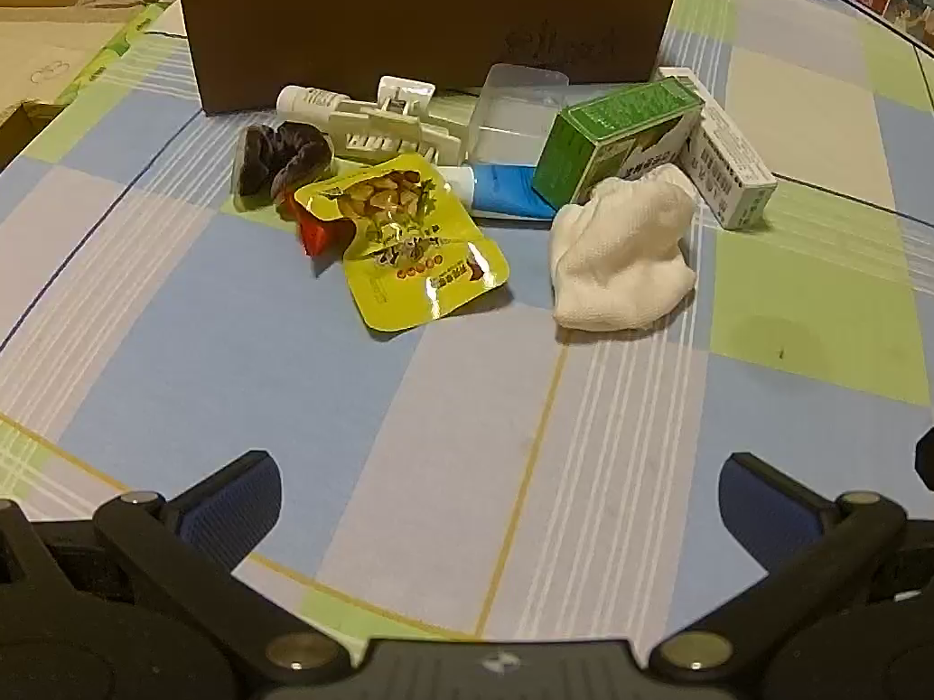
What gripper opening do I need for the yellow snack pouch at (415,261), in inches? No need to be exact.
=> 3 in
